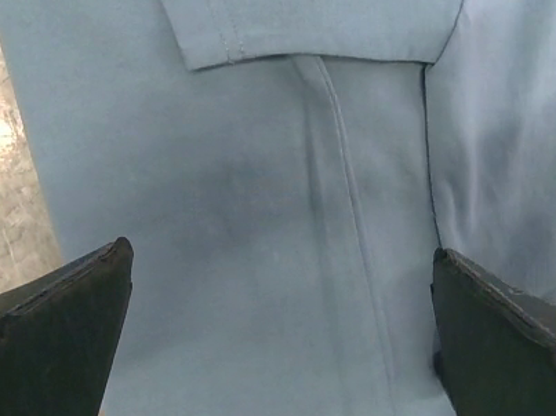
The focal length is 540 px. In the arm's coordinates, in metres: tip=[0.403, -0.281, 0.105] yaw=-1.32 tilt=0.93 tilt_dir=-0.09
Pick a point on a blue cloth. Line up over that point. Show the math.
Blue cloth: at (293, 69)
Going straight down, the gripper lands at: (203, 230)
Gap right in the image ≈ 0.039 m
Gap up in the image ≈ 0.071 m
Image right, in the arm's axes = (cos(yaw), sin(yaw)) = (cos(-1.32), sin(-1.32)) = (0.248, -0.969)
Image up, in the arm's axes = (-sin(yaw), cos(yaw)) = (0.969, 0.248)
Move = gap right × image right + gap up × image up = 0.039 × (0.248, -0.969) + 0.071 × (0.969, 0.248) = (0.078, -0.020) m
Goal = tip + move = (0.403, -0.281) + (0.078, -0.020) = (0.481, -0.301) m
Length of the move = √(0.078² + (-0.020)²) = 0.081 m
Lined up before the move (within 0.02 m)? 0.081 ≥ 0.02, so no
